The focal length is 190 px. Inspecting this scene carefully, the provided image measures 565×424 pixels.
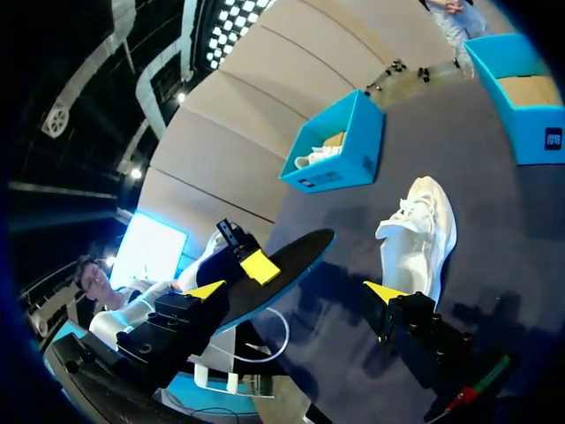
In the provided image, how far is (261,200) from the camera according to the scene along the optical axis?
1950 millimetres

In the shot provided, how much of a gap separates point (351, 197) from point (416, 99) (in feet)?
1.38

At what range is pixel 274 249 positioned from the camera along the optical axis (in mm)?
856

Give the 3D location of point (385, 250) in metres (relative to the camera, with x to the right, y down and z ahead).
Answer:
(0.143, 0.053, 0.269)

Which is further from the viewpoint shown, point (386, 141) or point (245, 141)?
point (245, 141)

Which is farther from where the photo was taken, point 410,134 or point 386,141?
point 386,141

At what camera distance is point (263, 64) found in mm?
1677

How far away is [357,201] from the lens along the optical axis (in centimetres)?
52.6

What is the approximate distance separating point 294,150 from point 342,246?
1.555 ft

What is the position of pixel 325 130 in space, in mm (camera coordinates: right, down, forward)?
(133, -388, 759)

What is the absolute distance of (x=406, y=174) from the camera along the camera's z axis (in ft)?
1.32

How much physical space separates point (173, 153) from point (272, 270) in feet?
6.29

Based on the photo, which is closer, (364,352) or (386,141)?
(364,352)

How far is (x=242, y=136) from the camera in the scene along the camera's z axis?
1693 millimetres

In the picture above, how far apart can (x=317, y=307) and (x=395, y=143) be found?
1.743 ft

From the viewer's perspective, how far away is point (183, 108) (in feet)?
4.54

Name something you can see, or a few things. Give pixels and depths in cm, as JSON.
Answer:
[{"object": "insole", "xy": [282, 266], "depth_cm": 17.4}, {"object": "shoe", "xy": [419, 231], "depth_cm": 19.6}]

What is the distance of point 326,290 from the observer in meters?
0.49
